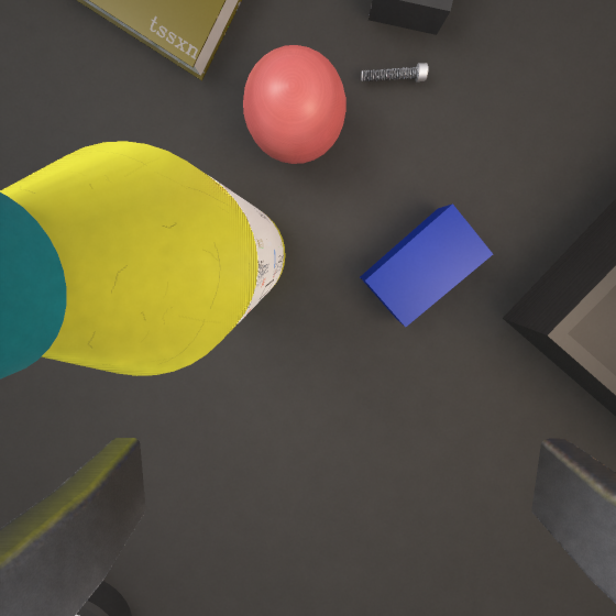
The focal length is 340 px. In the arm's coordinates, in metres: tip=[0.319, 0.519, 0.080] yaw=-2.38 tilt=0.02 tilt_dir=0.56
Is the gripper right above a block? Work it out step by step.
Block: at (426, 264)
Spot straight below the gripper: (323, 333)
Error right in the picture ≈ 0.062 m
Error up in the picture ≈ 0.050 m
Picture right, in the arm's axes = (cos(yaw), sin(yaw)) = (cos(-2.38), sin(-2.38)) = (-0.724, -0.690)
Picture up, in the arm's axes = (-sin(yaw), cos(yaw)) = (0.690, -0.724)
Move = error right · picture right + error up · picture up = 0.062 · (-0.724, -0.690) + 0.050 · (0.690, -0.724) = (-0.010, -0.079) m
New position = tip + move = (0.319, 0.519) + (-0.010, -0.079) = (0.309, 0.440) m
Length of the move = √((-0.010)² + (-0.079)²) = 0.080 m
Lined up (within 0.02 m)? 0.080 ≥ 0.02, so no
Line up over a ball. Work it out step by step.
Ball: at (294, 103)
Spot straight below the gripper: (323, 333)
Error right in the picture ≈ -0.017 m
Error up in the picture ≈ 0.128 m
Picture right, in the arm's axes = (cos(yaw), sin(yaw)) = (cos(-2.38), sin(-2.38)) = (-0.724, -0.690)
Picture up, in the arm's axes = (-sin(yaw), cos(yaw)) = (0.690, -0.724)
Move = error right · picture right + error up · picture up = -0.017 · (-0.724, -0.690) + 0.128 · (0.690, -0.724) = (0.101, -0.081) m
New position = tip + move = (0.319, 0.519) + (0.101, -0.081) = (0.420, 0.438) m
Length of the move = √(0.101² + (-0.081)²) = 0.129 m
Lined up before moving (within 0.02 m)? 0.129 ≥ 0.02, so no
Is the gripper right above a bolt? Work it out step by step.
Bolt: at (397, 74)
Spot straight below the gripper: (323, 333)
Error right in the picture ≈ 0.044 m
Error up in the picture ≈ 0.163 m
Picture right, in the arm's axes = (cos(yaw), sin(yaw)) = (cos(-2.38), sin(-2.38)) = (-0.724, -0.690)
Picture up, in the arm's axes = (-sin(yaw), cos(yaw)) = (0.690, -0.724)
Move = error right · picture right + error up · picture up = 0.044 · (-0.724, -0.690) + 0.163 · (0.690, -0.724) = (0.081, -0.148) m
New position = tip + move = (0.319, 0.519) + (0.081, -0.148) = (0.400, 0.371) m
Length of the move = √(0.081² + (-0.148)²) = 0.169 m
Lined up (within 0.02 m)? 0.169 ≥ 0.02, so no
